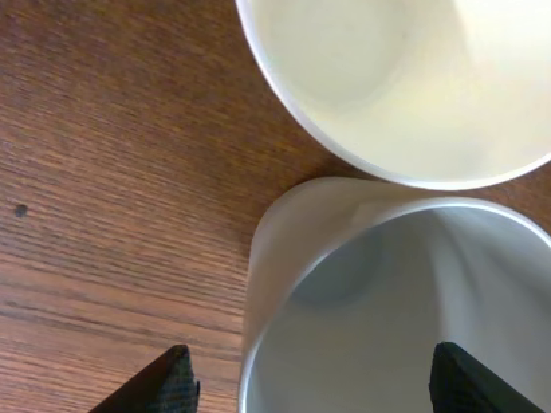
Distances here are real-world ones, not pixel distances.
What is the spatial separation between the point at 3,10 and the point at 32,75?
0.019 meters

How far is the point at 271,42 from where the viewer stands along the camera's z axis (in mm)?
145

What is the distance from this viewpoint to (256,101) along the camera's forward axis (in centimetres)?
15.1

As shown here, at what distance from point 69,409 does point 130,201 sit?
84mm

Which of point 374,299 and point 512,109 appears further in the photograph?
point 374,299

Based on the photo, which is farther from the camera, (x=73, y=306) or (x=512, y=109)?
(x=73, y=306)

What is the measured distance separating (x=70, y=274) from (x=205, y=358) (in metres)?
0.058

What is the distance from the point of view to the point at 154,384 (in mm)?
77

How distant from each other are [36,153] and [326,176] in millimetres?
96

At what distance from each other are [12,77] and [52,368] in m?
0.101

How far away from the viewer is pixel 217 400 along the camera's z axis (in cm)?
17.7

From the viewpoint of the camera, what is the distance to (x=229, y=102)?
0.150 meters

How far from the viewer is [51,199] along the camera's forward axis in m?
0.151

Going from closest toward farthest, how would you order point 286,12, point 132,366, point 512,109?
point 512,109 < point 286,12 < point 132,366

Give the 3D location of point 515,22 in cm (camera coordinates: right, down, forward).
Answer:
(5.9, -4.5, 10.1)

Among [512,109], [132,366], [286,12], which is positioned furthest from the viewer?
[132,366]

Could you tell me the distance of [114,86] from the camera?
14.5 cm

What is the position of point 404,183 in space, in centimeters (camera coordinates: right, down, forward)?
(2.3, -0.4, 7.5)

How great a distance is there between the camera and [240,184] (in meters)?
0.157

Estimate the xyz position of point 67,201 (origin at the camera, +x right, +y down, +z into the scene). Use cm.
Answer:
(-6.8, -0.2, 15.1)

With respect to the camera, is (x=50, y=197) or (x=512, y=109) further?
(x=50, y=197)

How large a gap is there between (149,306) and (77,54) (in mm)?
88

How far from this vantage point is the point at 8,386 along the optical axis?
0.538 ft
